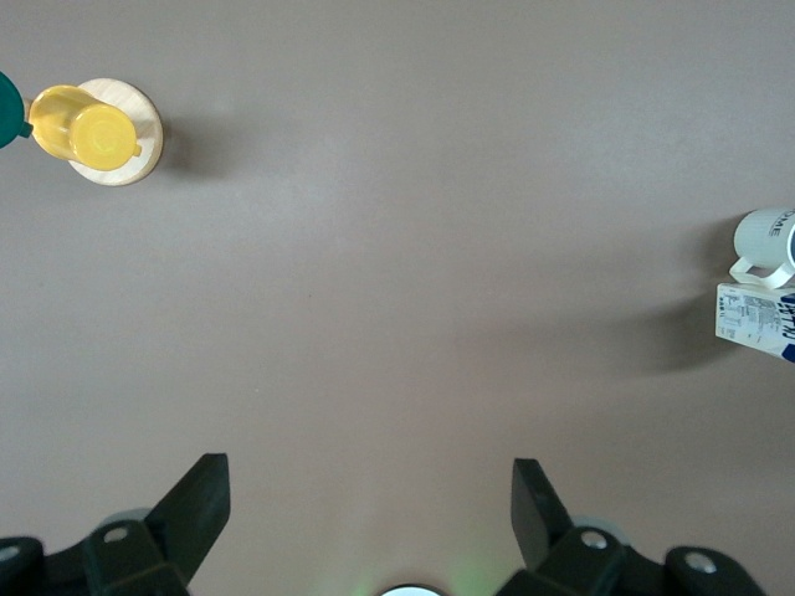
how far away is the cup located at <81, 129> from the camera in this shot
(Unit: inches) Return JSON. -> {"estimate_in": 18.3}
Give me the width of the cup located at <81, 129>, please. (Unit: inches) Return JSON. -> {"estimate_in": 2.7}
